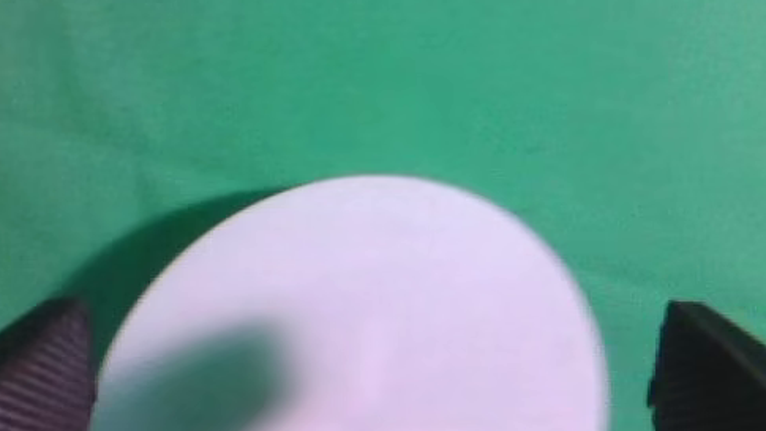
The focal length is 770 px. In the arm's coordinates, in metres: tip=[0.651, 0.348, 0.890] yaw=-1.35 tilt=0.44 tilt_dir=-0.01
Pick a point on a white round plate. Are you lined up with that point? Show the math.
White round plate: pixel (425, 337)
Going straight down, the gripper lands at: (345, 301)
Gap right in the image: about 0.021 m
Gap up in the image: about -0.009 m
Image right, in the arm's axes = (cos(yaw), sin(yaw)) = (cos(-1.35), sin(-1.35)) = (0.219, -0.976)
Image up, in the arm's axes = (-sin(yaw), cos(yaw)) = (0.976, 0.219)
Move = gap right * image right + gap up * image up = 0.021 * (0.219, -0.976) + (-0.009) * (0.976, 0.219) = (-0.004, -0.022) m
Target = tip + move = (0.651, 0.348) + (-0.004, -0.022) = (0.647, 0.326) m
Distance to move = sqrt((-0.004)^2 + (-0.022)^2) = 0.022 m
Lined up (within 0.02 m)? 0.022 >= 0.02, so no
